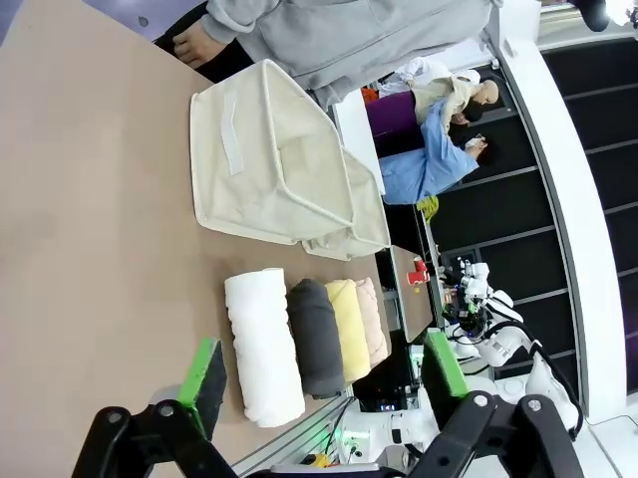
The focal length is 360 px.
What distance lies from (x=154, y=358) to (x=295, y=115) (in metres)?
0.47

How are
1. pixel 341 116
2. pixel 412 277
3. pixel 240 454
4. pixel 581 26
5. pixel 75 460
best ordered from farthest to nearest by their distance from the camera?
pixel 581 26 > pixel 412 277 > pixel 341 116 > pixel 240 454 > pixel 75 460

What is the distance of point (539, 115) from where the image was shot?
144.12 inches

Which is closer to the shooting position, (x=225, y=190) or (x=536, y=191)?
(x=225, y=190)

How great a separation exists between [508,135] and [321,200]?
433.6 centimetres

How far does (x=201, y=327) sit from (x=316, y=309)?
0.722 ft

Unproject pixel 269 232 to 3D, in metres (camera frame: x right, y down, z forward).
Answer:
(-0.080, -0.020, 0.586)

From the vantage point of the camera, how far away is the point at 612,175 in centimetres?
328.6

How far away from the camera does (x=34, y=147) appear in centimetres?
25.7

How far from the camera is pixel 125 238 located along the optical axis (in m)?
0.35

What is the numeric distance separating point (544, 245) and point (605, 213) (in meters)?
0.91

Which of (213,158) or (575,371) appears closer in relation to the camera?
(213,158)

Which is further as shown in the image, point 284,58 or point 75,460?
point 284,58

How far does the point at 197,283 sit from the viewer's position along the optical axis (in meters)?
0.44

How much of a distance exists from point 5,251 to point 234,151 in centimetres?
30.4

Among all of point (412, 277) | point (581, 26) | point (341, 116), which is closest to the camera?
point (341, 116)

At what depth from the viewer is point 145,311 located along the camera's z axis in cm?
35.4

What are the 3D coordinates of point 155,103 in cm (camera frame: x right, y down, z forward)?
(-22.0, -19.1, 42.7)

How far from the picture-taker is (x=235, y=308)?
17.90 inches

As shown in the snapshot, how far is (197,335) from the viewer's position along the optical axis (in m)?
0.42

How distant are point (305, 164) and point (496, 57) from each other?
4.63 m

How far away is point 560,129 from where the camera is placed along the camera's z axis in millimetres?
3552

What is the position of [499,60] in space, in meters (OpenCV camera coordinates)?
(2.432, -2.474, 3.971)
